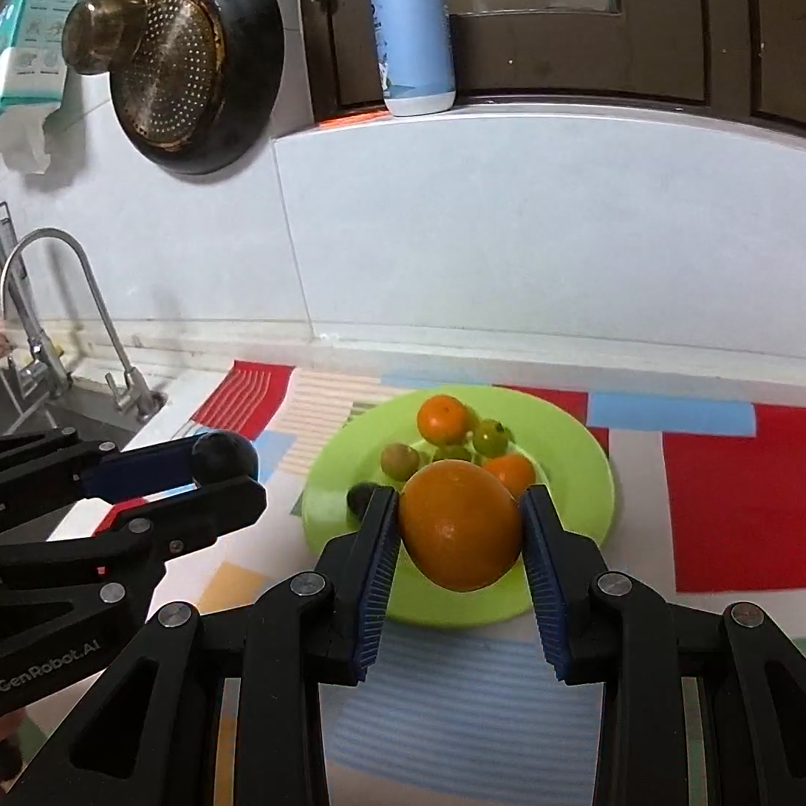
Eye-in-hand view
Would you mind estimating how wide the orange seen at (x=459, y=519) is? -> 0.029 meters
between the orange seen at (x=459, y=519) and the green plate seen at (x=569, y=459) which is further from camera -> the green plate
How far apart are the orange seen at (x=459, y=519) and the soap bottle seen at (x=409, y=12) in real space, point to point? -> 0.340 meters
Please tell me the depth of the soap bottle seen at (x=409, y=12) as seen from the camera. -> 0.255 meters
